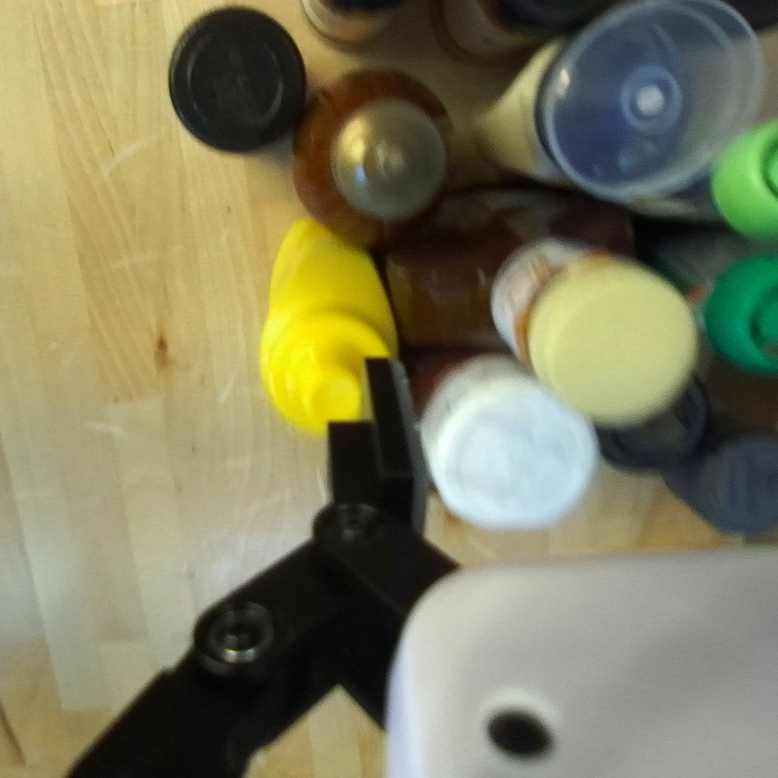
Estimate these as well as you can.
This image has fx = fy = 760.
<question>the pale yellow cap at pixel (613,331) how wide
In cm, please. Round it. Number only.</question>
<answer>4</answer>
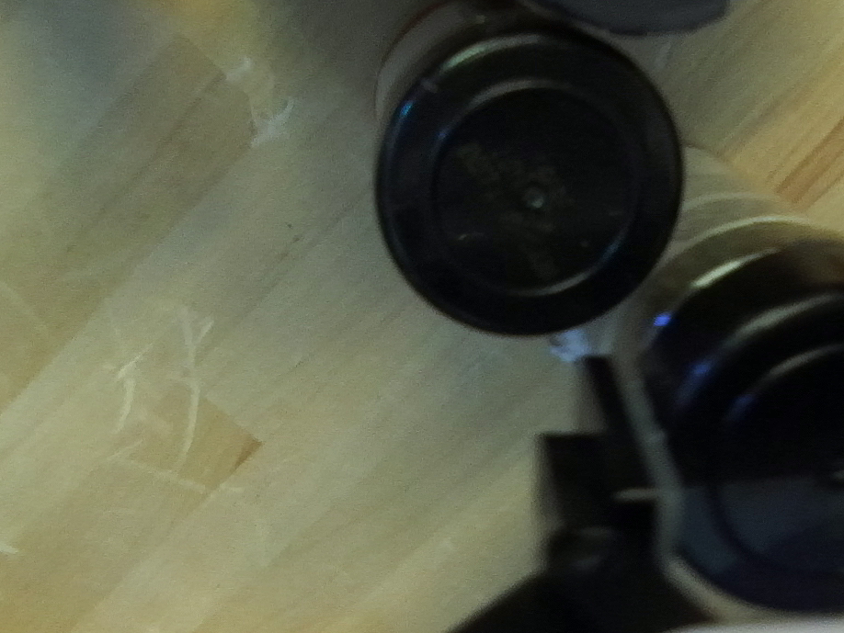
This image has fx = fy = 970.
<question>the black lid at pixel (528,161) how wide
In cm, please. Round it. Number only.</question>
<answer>4</answer>
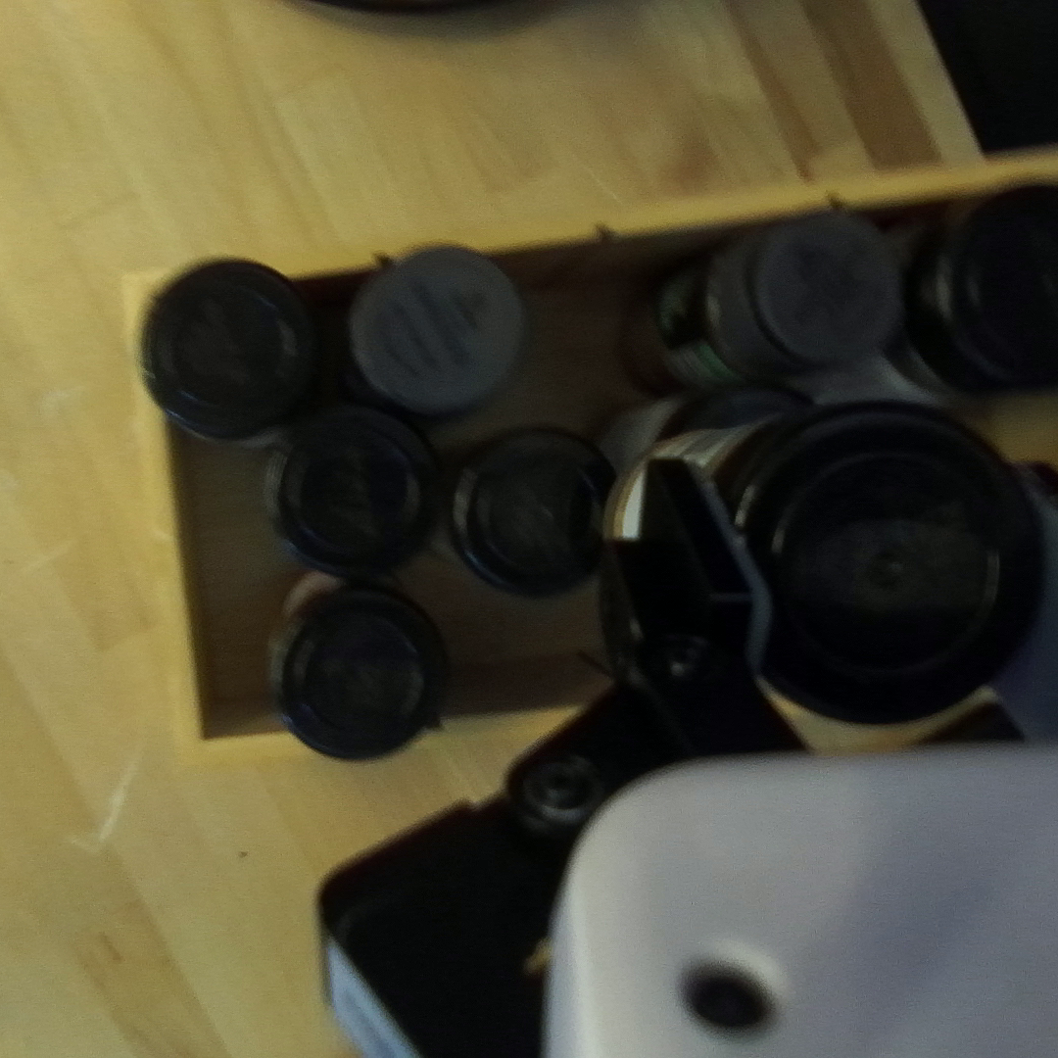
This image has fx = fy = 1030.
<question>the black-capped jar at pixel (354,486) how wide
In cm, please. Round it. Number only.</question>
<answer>4</answer>
